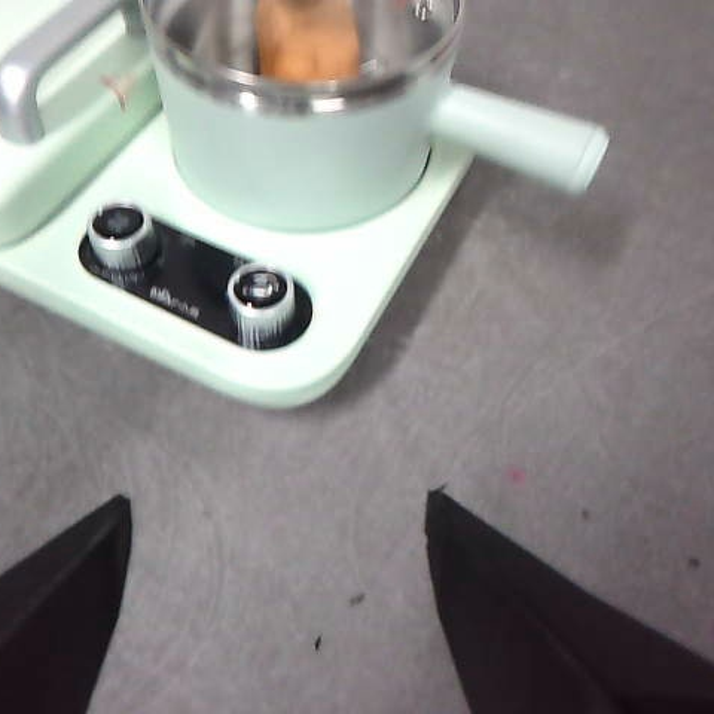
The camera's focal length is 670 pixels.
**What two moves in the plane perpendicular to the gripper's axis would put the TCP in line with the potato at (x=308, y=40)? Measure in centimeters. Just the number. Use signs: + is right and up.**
(1.6, 9.6)

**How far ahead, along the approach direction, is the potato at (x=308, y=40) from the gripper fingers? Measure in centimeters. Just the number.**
25.7

